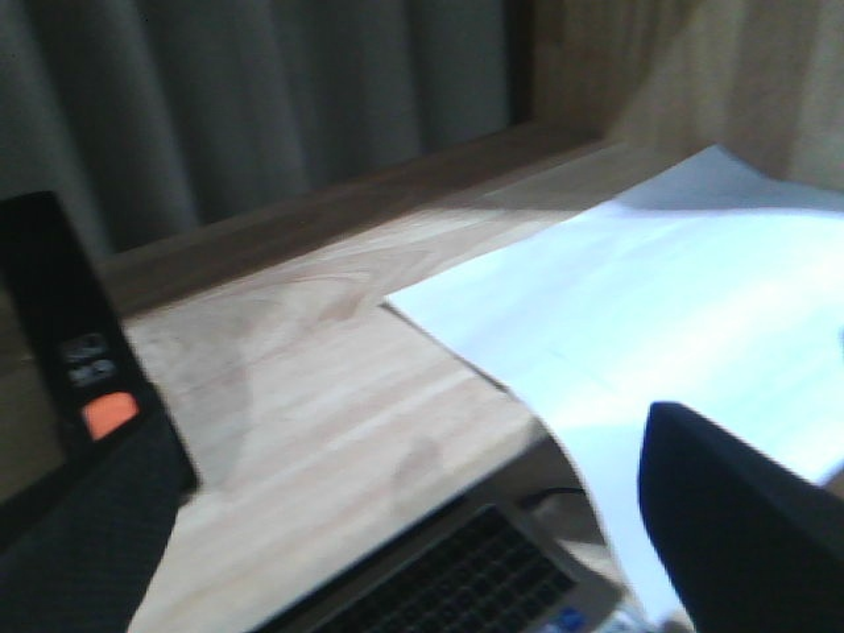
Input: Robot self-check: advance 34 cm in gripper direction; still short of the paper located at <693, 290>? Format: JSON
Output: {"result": false}
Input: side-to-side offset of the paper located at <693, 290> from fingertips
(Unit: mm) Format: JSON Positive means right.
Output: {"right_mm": 154}
